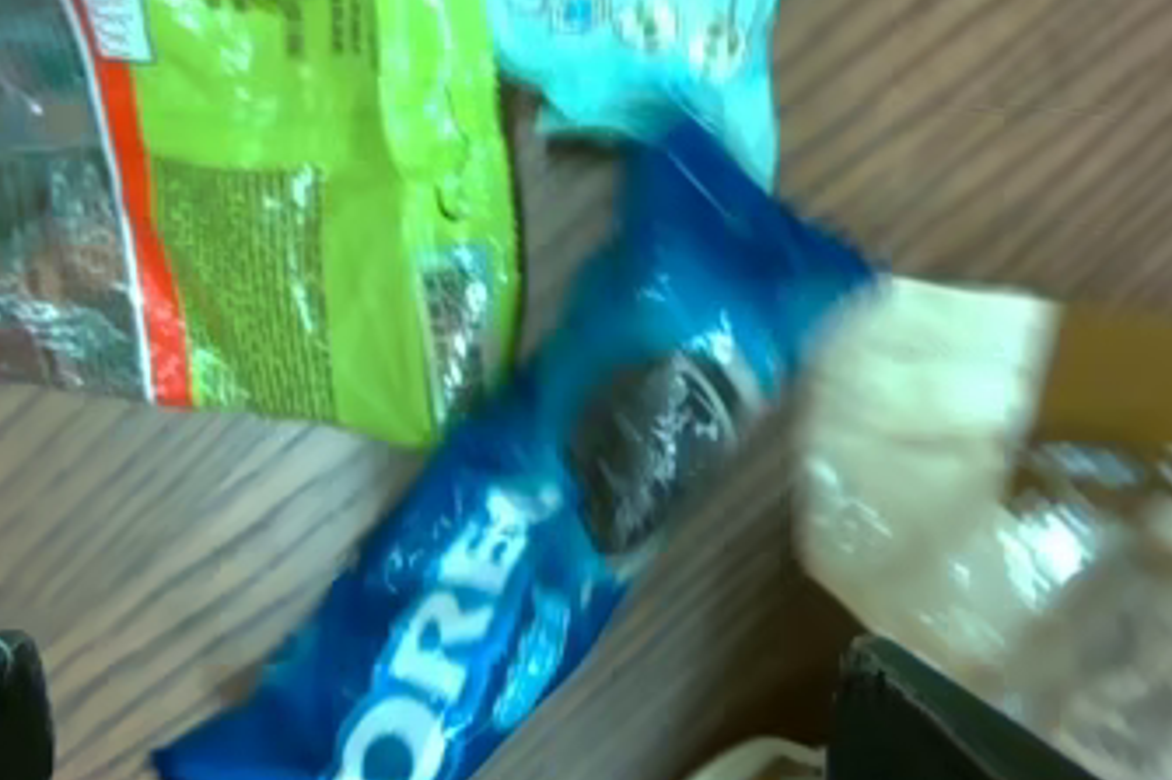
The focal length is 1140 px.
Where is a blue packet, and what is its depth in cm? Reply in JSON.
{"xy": [456, 624], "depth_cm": 22.9}
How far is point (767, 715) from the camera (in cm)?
26.5
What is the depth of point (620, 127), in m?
0.246
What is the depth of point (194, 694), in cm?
27.1
